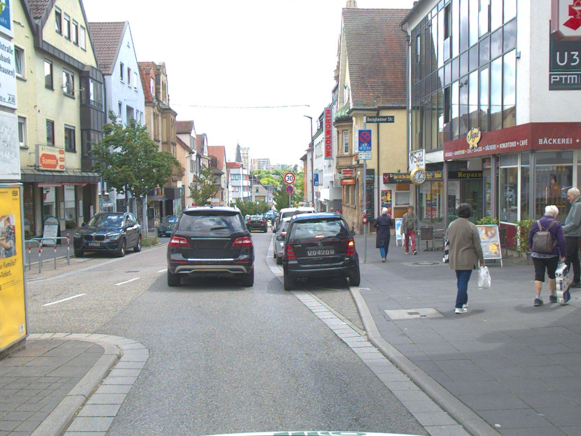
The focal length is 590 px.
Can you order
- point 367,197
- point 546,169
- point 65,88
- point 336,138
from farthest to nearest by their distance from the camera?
point 336,138 > point 367,197 > point 65,88 > point 546,169

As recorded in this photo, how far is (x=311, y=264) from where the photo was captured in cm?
1238

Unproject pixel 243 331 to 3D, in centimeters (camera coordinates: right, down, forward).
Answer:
(-63, 144, 780)

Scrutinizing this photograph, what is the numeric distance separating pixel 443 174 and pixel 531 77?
6.63 m

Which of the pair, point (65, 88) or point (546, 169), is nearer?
point (546, 169)

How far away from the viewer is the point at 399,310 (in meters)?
9.26

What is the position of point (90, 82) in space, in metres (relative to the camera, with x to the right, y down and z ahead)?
(-11.12, -7.18, 32.62)

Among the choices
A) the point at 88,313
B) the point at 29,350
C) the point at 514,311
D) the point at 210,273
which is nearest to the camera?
the point at 29,350

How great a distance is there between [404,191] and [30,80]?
70.2 feet

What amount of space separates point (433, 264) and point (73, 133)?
74.1 feet

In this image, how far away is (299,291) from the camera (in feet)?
40.5

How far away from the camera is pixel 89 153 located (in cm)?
2963

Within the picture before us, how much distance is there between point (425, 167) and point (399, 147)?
8534 millimetres

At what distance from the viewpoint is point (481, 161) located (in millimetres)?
23767

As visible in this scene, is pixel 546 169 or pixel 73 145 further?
pixel 73 145

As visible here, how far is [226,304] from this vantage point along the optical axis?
10.4 metres

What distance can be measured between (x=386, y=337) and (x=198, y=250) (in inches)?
222

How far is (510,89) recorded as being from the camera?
1962 centimetres

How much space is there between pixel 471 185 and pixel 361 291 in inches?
688

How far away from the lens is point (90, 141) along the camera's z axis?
3269cm

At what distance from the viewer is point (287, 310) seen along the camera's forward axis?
9.92 metres

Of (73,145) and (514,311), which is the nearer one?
(514,311)

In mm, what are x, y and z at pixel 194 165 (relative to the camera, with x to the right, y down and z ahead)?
(-12587, -6495, 76815)
